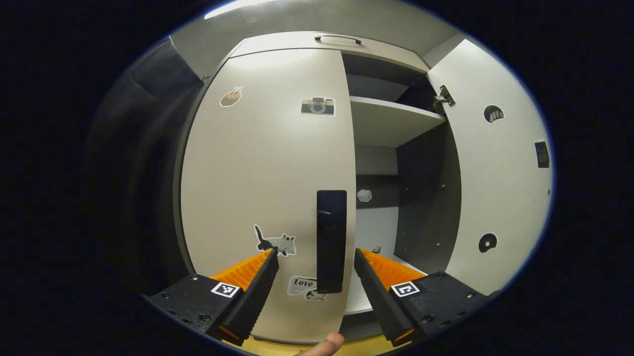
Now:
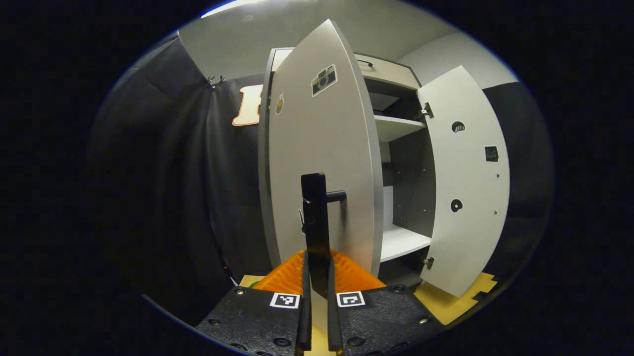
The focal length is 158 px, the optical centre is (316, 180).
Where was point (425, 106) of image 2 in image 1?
[441, 90]
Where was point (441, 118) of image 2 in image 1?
[465, 105]
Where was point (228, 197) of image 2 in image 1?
hidden
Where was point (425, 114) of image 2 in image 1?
[442, 102]
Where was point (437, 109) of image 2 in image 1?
[458, 92]
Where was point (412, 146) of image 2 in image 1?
[424, 152]
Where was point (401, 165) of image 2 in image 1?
[410, 179]
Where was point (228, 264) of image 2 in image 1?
hidden
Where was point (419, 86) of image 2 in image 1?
[428, 68]
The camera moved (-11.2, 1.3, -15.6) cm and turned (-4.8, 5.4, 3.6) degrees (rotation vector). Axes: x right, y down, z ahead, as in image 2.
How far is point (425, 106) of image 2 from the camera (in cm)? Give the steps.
In image 1: (441, 90)
Lens distortion: too large to triangulate
Depth by eye ~ 37.2 cm
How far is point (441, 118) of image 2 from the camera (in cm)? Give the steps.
In image 1: (465, 105)
Lens distortion: too large to triangulate
Depth by eye ~ 32.5 cm
